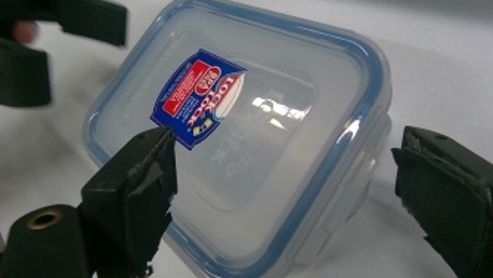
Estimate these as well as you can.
How much length does the container have?
[A] 5.2 inches [B] 3.0 inches
A
How broad is the container?
[A] 2.0 inches [B] 3.7 inches [C] 6.7 inches
B
